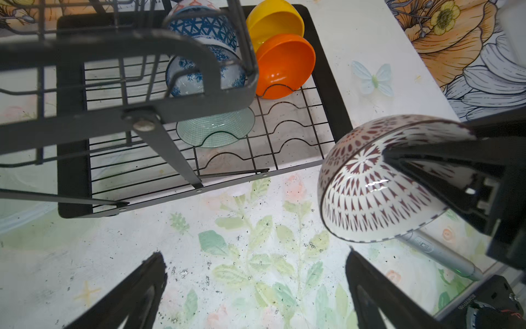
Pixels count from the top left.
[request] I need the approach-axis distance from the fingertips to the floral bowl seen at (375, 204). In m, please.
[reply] About 0.083 m.
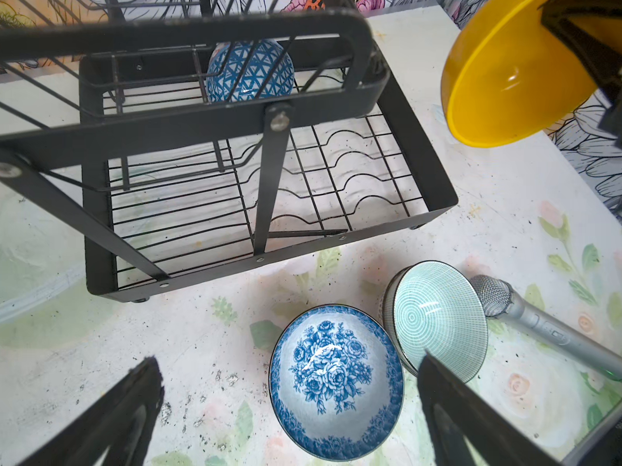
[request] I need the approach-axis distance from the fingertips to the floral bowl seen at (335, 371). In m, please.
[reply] About 0.119 m.
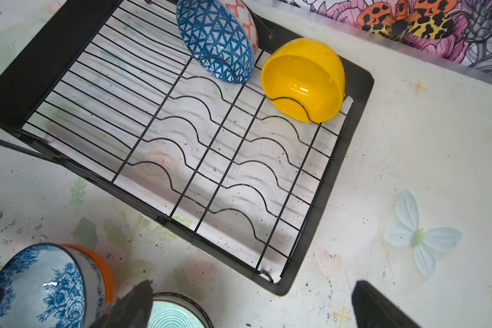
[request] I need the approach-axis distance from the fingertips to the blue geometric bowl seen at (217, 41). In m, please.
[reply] About 0.301 m.
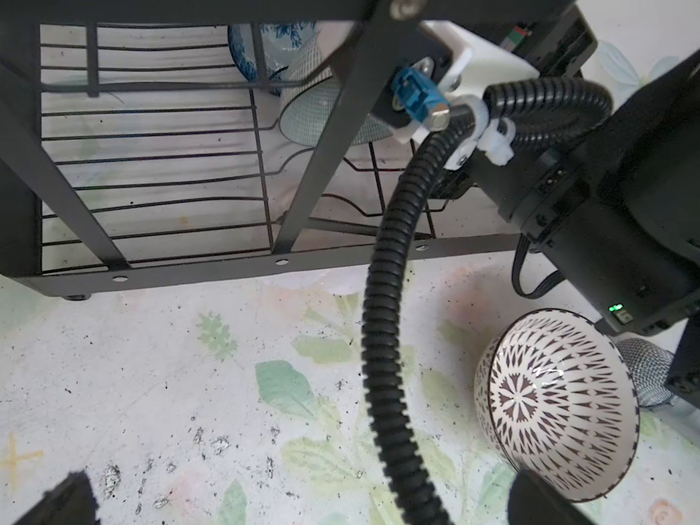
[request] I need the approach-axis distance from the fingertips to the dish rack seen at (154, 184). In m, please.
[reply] About 0.243 m.
